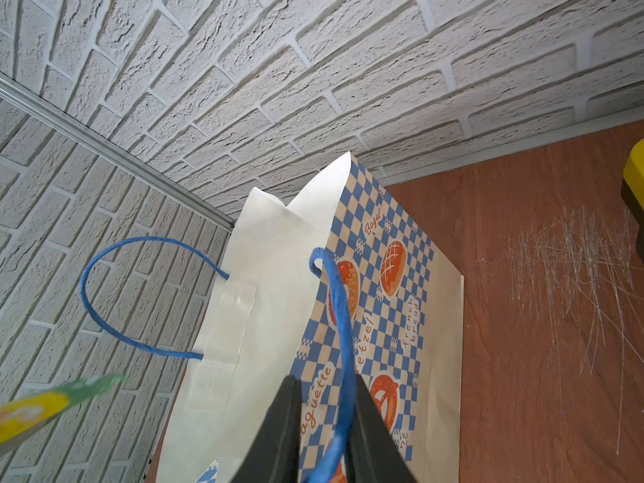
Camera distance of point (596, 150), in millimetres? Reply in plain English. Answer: 350 mm, roughly.
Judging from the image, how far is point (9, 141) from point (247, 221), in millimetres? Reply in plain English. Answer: Approximately 707 mm.
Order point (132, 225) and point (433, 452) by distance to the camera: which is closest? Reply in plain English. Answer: Point (433, 452) is nearer the lens.
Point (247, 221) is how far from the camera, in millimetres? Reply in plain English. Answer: 290 mm, roughly.
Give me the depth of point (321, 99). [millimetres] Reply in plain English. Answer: I'd say 463 mm.
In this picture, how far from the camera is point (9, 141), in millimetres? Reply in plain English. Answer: 600 mm.
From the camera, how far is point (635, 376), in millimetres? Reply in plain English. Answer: About 255 mm.
